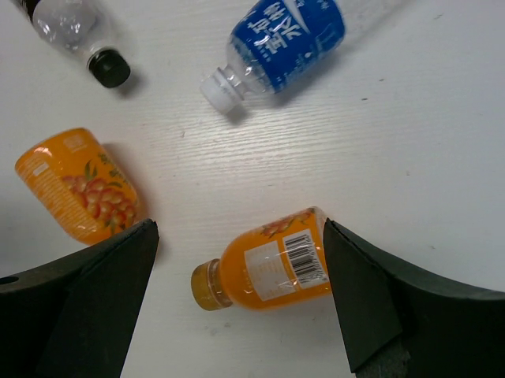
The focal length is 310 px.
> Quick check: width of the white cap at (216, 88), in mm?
I'd put it at 29 mm.
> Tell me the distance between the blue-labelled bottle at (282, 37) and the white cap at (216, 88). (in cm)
Approximately 6.1 cm.
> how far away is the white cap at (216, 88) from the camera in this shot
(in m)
0.237 m.
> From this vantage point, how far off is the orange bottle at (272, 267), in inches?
8.3 in or so.
